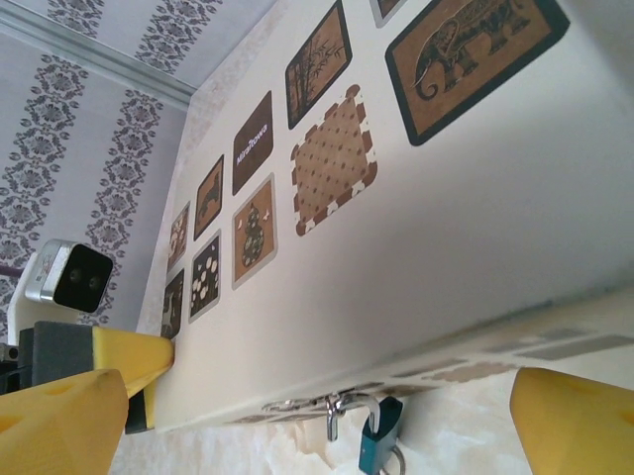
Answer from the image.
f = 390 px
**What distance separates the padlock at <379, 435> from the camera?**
16.0cm from the camera.

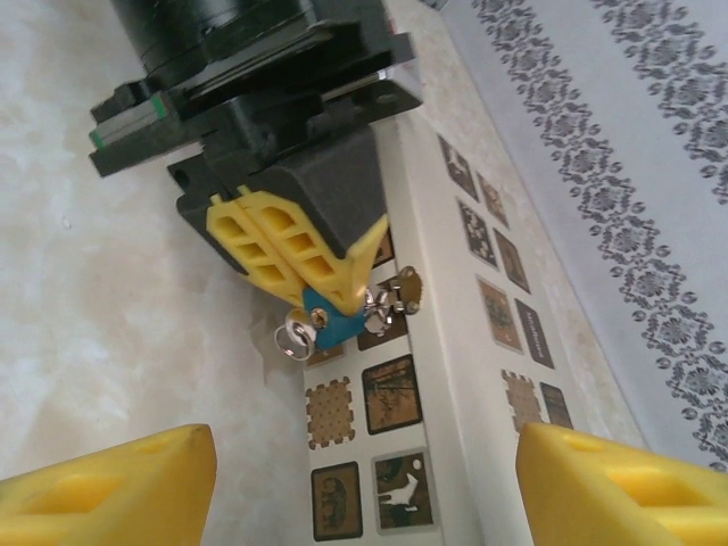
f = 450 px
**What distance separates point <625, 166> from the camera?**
55.4cm from the camera.

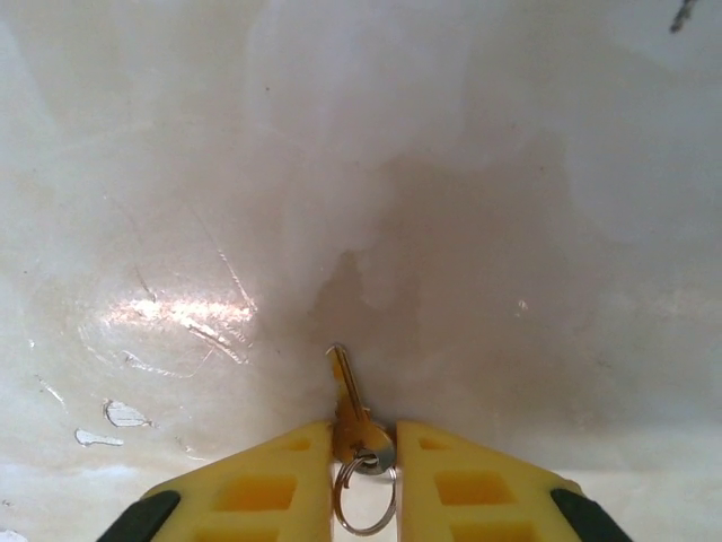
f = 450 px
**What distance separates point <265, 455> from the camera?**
7.5cm from the camera.

